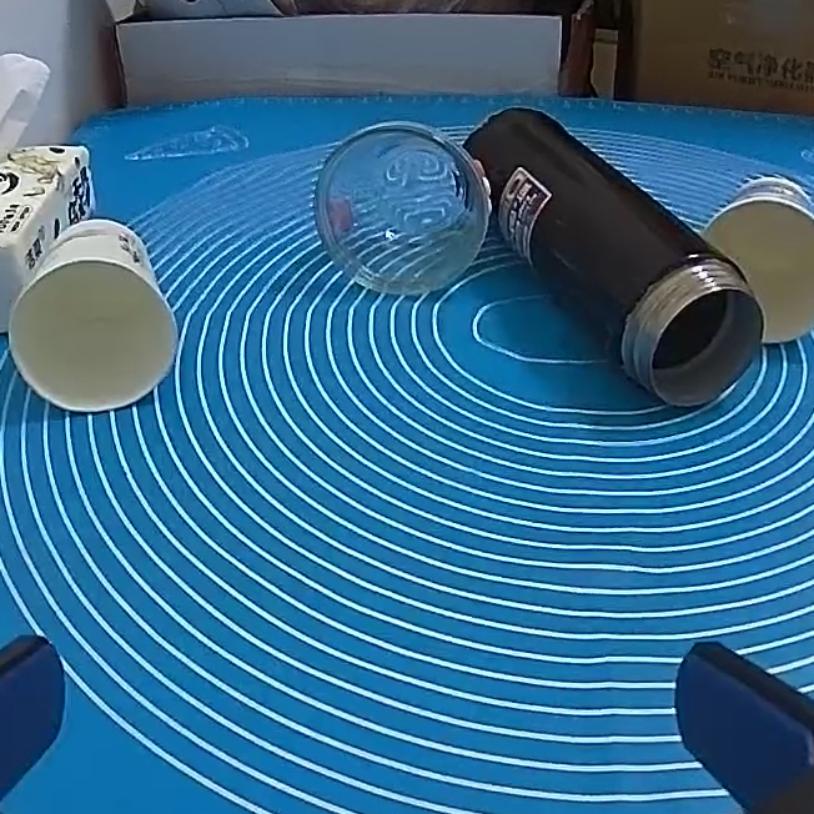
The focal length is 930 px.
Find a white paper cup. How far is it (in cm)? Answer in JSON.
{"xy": [91, 322], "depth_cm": 36.5}
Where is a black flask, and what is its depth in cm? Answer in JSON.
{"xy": [622, 254], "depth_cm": 36.6}
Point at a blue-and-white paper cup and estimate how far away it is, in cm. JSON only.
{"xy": [777, 261], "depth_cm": 38.8}
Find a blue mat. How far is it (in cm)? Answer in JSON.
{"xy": [497, 558], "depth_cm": 31.3}
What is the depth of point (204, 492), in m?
0.342
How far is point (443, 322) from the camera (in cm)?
43.2
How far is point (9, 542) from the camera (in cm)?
32.2
